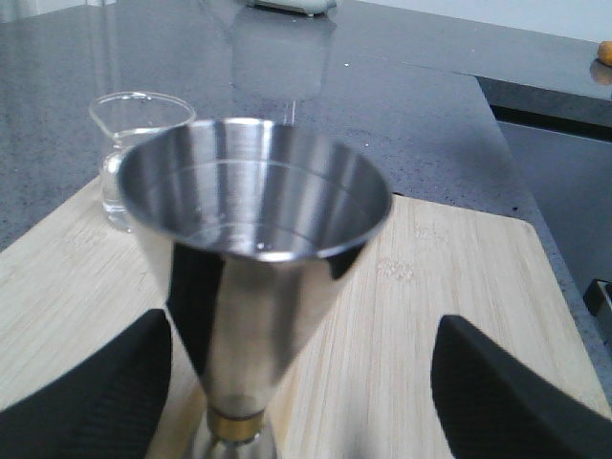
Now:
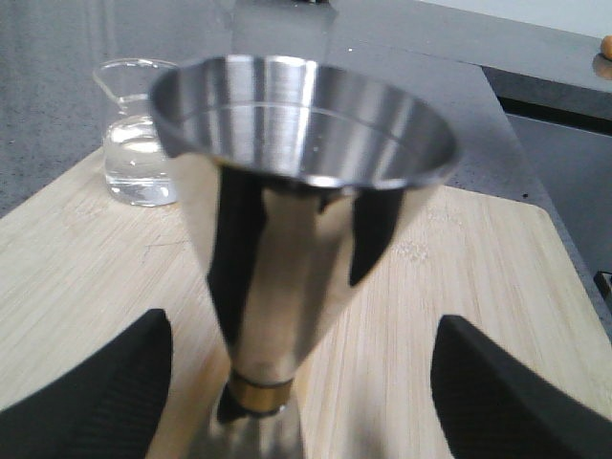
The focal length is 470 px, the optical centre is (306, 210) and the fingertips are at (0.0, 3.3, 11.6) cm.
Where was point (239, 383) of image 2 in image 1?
[215, 417]
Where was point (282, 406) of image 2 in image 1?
[257, 434]
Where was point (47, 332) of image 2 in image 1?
[46, 361]
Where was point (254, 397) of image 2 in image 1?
[230, 428]
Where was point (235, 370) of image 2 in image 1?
[211, 405]
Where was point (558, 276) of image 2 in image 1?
[541, 292]
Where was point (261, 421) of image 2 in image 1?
[238, 449]
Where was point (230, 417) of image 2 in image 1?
[210, 445]
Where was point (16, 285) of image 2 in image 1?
[17, 316]
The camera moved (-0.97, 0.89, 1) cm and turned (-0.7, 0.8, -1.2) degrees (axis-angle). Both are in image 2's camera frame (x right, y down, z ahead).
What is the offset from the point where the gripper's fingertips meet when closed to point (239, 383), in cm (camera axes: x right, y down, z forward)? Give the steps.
In image 1: (215, 417)
Lens distortion: small
With the camera's turn undone = (215, 417) rotated by (0.7, -0.8, 1.2) degrees = (204, 409)
Parallax in x = 204 - 239 = -35 px
Pixels from centre = 204 - 306 = -102 px
Depth = (focal length × move right - pixels from centre × move ahead) / parallax = (470 × (-0.97) - (-102) × 1) / (-35) = (-455.9 - (-102)) / (-35) = -353.9 / (-35) = 10.1 cm
Right of the camera = (x - centre x) × depth / focal length = (239 - 306) × 10.1 / 470 = -1.4 cm
Down from the camera = (y - centre y) × depth / focal length = (383 - 210) × 10.1 / 470 = 3.7 cm
From the fingertips = (right, down, depth) - fingertips = (-1.4, 3.7, 10.1) - (0.0, 3.3, 11.6) = (-1.4, 0.4, -1.5) cm
Between the fingers? yes
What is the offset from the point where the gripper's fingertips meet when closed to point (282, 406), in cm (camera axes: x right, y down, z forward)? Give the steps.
In image 1: (257, 434)
Lens distortion: small
With the camera's turn undone = (257, 434) rotated by (0.7, -0.8, 1.2) degrees = (246, 426)
Parallax in x = 246 - 282 = -36 px
Pixels from centre = 246 - 306 = -60 px
Depth = (focal length × move right - pixels from centre × move ahead) / parallax = (470 × (-0.97) - (-60) × 1) / (-36) = (-455.9 - (-60)) / (-36) = -395.9 / (-36) = 11.0 cm
Right of the camera = (x - centre x) × depth / focal length = (282 - 306) × 11.0 / 470 = -0.6 cm
Down from the camera = (y - centre y) × depth / focal length = (406 - 210) × 11.0 / 470 = 4.6 cm
From the fingertips = (right, down, depth) - fingertips = (-0.6, 4.6, 11.0) - (0.0, 3.3, 11.6) = (-0.6, 1.3, -0.6) cm
Between the fingers? yes
